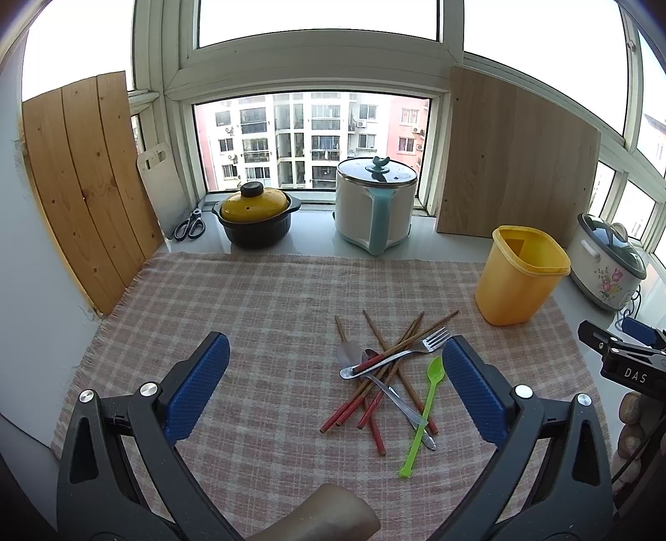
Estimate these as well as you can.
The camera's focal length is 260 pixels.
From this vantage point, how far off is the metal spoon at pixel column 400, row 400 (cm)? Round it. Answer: 27cm or so.
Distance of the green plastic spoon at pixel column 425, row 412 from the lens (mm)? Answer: Looks like 265mm.
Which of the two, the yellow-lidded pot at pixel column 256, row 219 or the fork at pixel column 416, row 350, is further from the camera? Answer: The yellow-lidded pot is the farther one.
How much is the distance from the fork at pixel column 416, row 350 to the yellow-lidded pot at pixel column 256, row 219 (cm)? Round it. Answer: About 37cm apart.
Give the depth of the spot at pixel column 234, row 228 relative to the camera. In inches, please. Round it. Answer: Roughly 19in.
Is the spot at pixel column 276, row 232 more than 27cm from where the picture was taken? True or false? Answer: true
